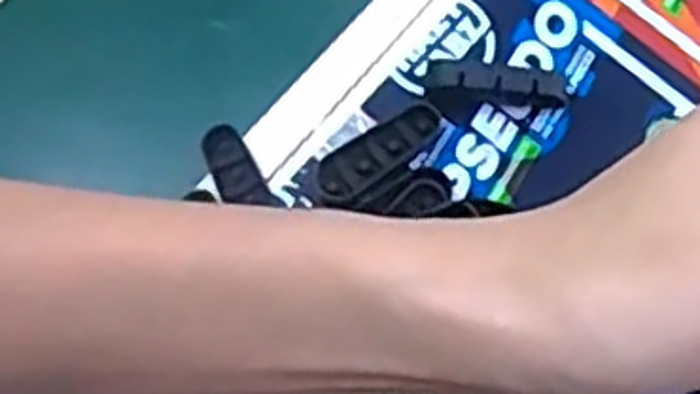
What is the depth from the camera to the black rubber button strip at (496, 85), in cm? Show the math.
Edge pixels: (421, 82), (571, 97)
Physical span parallel to the image plane ~ 5.1 cm
Span in the image = sqrt((571 - 421)**2 + (97 - 82)**2) = 151 px
Focal length ~ 1150 px
Distance = focal length * physical span / span in the image = 1150 * 5.1 / 151 = 38.8 cm
